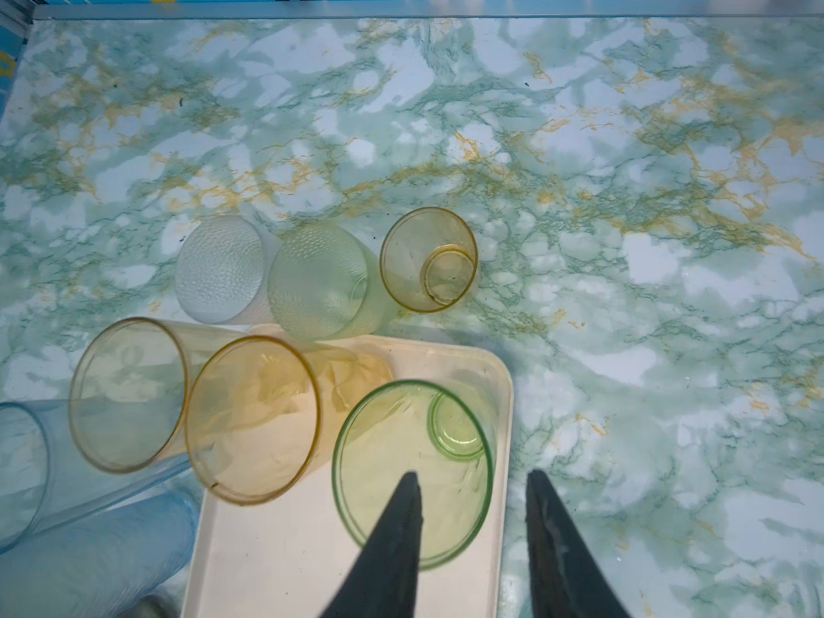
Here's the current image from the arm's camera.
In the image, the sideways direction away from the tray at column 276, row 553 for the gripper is right.
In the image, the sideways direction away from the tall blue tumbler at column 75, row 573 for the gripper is right.
